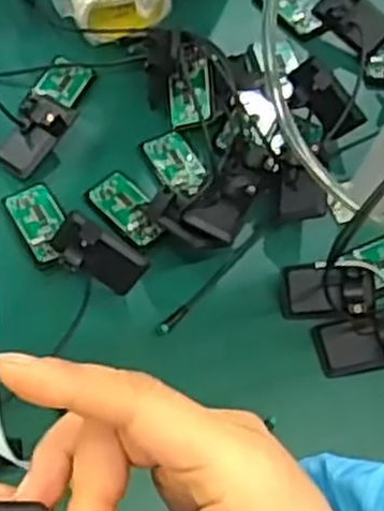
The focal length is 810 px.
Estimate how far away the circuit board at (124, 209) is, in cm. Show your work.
Opposite edges: (101, 180), (157, 240)
Real span ≈ 7.6 cm
Span in the image = √((157 − 101)² + (240 − 180)²) = 82 px
Distance from the camera = focal length × real span / span in the image = 810 × 7.6 / 82 = 75.1 cm
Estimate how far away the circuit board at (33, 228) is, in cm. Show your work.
Opposite edges: (20, 190), (58, 261)
Real span ≈ 7.3 cm
Span in the image = √((58 − 20)² + (261 − 190)²) = 81 px
Distance from the camera = focal length × real span / span in the image = 810 × 7.3 / 81 = 73.0 cm
